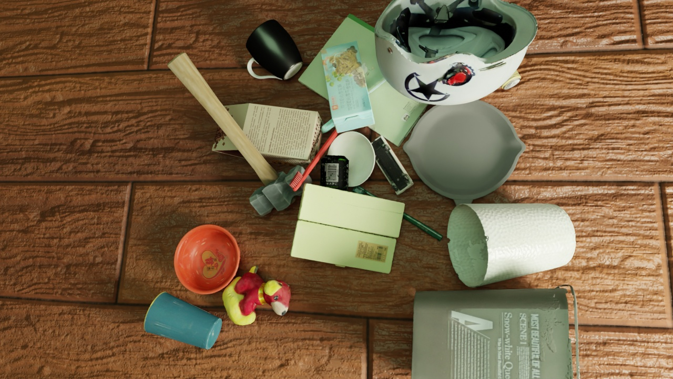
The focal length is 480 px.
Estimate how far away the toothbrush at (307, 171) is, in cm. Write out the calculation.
Edge pixels: (336, 130), (291, 188)
True span across the view ≈ 13.6 cm
Apparent span = √((336 - 291)² + (188 - 130)²) = 73 px
Distance from the camera = focal length · true span / apparent span = 480 · 13.6 / 73 = 89.4 cm
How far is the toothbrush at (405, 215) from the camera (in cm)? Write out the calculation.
Edge pixels: (354, 187), (442, 238)
True span across the view ≈ 18.9 cm
Apparent span = √((442 - 354)² + (238 - 187)²) = 102 px
Distance from the camera = focal length · true span / apparent span = 480 · 18.9 / 102 = 88.9 cm
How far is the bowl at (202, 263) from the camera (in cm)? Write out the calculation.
Edge pixels: (206, 224), (206, 294)
True span across the view ≈ 13.3 cm
Apparent span = 294 - 224 = 70 px
Distance from the camera = focal length · true span / apparent span = 480 · 13.3 / 70 = 91.2 cm
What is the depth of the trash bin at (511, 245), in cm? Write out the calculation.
Edge pixels: (448, 251), (573, 225)
True span across the view ≈ 20.8 cm
Apparent span = √((573 - 448)² + (251 - 225)²) = 128 px
Distance from the camera = focal length · true span / apparent span = 480 · 20.8 / 128 = 78.0 cm
